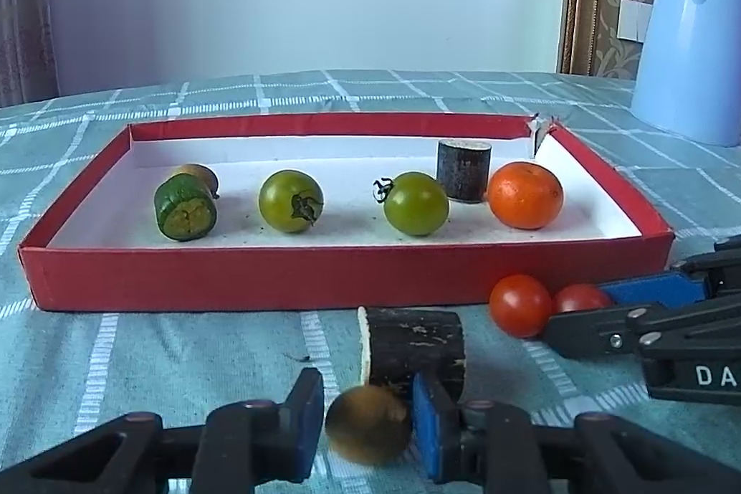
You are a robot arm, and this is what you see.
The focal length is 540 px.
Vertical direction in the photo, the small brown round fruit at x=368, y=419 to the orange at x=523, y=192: up.
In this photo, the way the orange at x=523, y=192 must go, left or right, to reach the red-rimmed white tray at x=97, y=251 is left.
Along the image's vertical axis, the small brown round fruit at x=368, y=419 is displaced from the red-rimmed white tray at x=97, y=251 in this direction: down.
